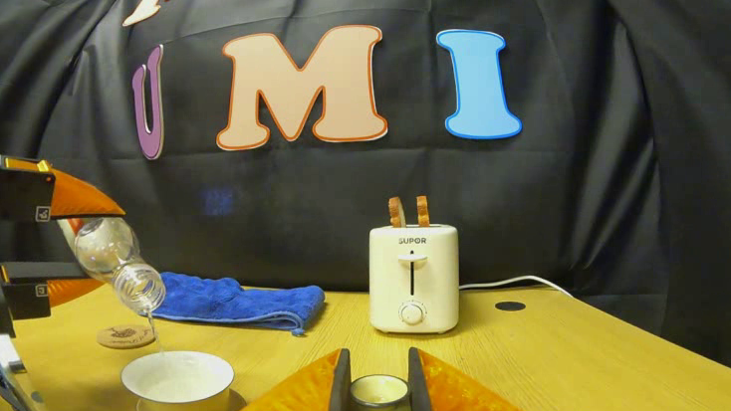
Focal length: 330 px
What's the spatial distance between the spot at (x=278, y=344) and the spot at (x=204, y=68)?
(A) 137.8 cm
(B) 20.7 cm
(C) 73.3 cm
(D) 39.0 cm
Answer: (C) 73.3 cm
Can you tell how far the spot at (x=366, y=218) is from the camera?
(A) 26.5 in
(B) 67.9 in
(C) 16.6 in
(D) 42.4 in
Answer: (A) 26.5 in
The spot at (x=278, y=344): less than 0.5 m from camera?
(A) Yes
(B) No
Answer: (A) Yes
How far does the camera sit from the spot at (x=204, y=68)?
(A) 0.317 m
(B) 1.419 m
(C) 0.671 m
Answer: (C) 0.671 m
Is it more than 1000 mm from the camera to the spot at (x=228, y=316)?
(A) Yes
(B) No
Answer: (B) No
